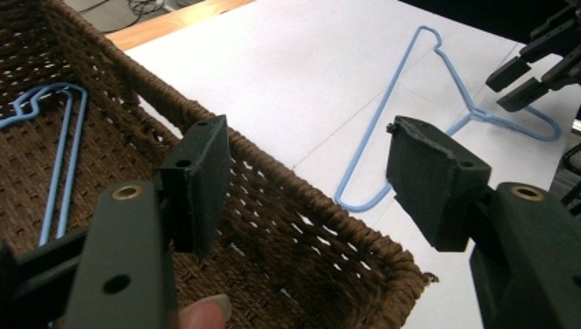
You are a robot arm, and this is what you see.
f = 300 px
- Which one's further back, the spot at pixel (503, 163) or the spot at pixel (54, 199)?
- The spot at pixel (503, 163).
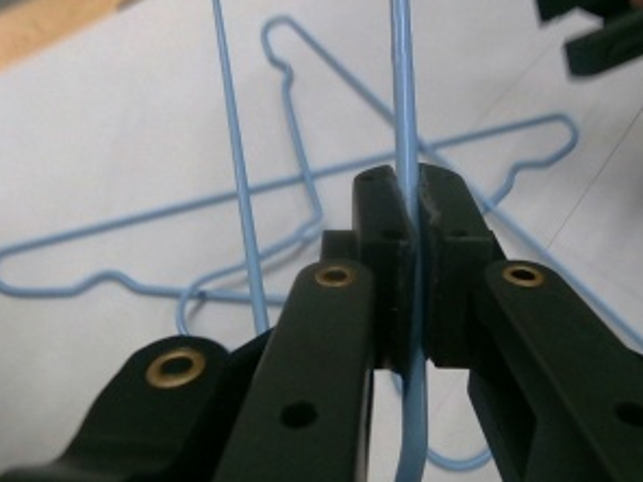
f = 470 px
- Which one's further back, the spot at pixel (57, 420) or the spot at pixel (137, 92)?
- The spot at pixel (137, 92).
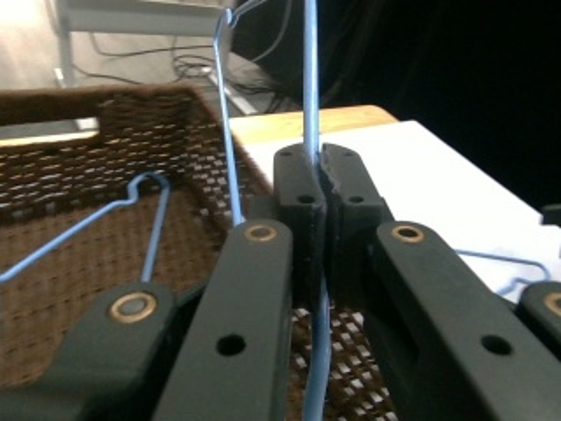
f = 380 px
- Which one's further back, the spot at pixel (407, 271) or the spot at pixel (218, 153)?
- The spot at pixel (218, 153).
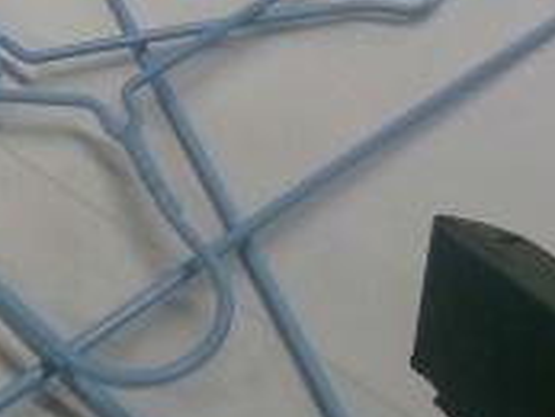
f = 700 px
- Which one's further back, the spot at pixel (524, 194) or the spot at pixel (402, 11)?
- The spot at pixel (402, 11).
